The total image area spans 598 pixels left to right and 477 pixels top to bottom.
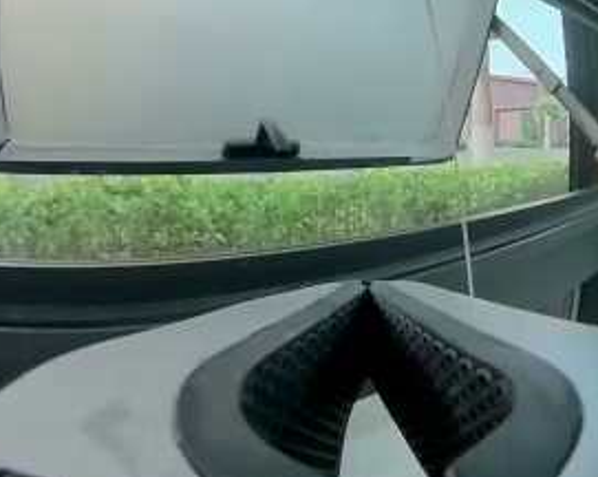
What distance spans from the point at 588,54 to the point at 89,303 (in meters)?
0.617

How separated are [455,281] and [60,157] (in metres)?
0.487

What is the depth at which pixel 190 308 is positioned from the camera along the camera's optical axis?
163 millimetres

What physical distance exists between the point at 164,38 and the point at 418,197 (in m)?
1.393

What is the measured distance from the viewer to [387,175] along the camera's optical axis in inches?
56.98

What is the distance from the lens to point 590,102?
0.351m

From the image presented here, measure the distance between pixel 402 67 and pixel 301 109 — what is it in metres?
0.196

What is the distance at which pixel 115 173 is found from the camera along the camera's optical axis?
454mm

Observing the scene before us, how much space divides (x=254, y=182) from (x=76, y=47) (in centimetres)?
90.9

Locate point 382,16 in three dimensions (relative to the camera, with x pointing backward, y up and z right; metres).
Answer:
(-0.429, 0.340, 0.125)

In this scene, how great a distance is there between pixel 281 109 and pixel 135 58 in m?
0.216

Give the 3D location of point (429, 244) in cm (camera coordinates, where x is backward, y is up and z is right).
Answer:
(-20.5, -0.6, 8.0)

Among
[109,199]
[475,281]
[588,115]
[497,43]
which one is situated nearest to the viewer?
[475,281]

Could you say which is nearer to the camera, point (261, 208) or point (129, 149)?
point (129, 149)

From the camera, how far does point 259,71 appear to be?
1.423 feet

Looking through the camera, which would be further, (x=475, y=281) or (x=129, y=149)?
(x=129, y=149)

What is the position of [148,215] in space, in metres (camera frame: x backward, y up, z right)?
(-1.122, 0.057, -0.499)

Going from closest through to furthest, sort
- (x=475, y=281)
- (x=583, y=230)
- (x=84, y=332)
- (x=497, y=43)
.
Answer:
(x=84, y=332) < (x=475, y=281) < (x=583, y=230) < (x=497, y=43)

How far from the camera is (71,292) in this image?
145 mm

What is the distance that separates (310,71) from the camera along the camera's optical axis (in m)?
0.455

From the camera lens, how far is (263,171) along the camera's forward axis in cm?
52.2

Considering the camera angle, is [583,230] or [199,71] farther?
[199,71]

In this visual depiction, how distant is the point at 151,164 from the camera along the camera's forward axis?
0.463m
